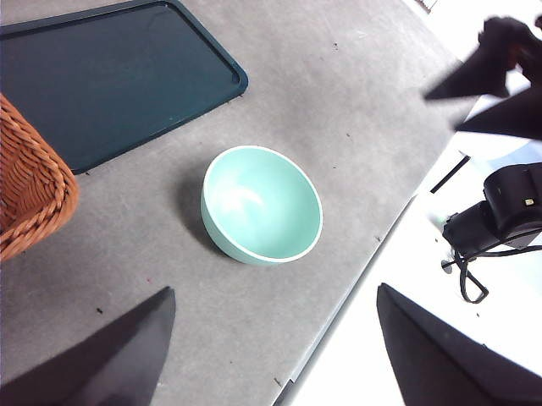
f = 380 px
Input: Distance and direction, both horizontal and vertical, from the gripper's aim to the black tray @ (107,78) in cm? Spell it out.
Output: Seventeen centimetres to the left, five centimetres up.
Input: Is the basket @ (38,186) rightward of where the gripper currently is?
Output: No.
Input: Is the bowl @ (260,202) left or right of the robot hand?
Output: Left.
